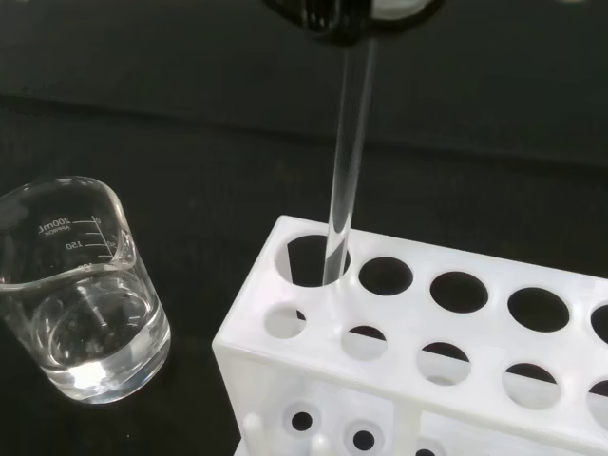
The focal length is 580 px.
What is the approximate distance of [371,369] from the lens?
201mm

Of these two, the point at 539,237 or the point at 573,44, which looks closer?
the point at 539,237

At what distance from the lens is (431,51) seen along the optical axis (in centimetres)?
50.8

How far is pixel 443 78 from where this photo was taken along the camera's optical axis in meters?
0.478

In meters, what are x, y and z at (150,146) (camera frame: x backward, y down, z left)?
(-0.442, -0.063, 0.119)

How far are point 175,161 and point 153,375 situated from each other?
17.6 centimetres

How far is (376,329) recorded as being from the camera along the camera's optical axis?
216 millimetres

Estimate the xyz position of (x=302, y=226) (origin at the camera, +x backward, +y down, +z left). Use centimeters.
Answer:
(-25.1, -0.1, 0.2)

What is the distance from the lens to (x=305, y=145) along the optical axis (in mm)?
431

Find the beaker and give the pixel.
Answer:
[78,290]

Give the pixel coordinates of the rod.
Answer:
(344, 161)

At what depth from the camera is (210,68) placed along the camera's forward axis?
514 mm

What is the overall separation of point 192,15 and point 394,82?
0.234m

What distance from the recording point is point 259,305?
0.223 metres

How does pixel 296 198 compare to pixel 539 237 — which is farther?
pixel 296 198

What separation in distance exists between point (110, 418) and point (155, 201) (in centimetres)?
15.7

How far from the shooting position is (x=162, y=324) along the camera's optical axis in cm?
30.6

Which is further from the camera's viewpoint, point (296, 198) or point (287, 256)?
point (296, 198)

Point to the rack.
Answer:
(418,355)

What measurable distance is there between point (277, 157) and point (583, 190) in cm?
20.7
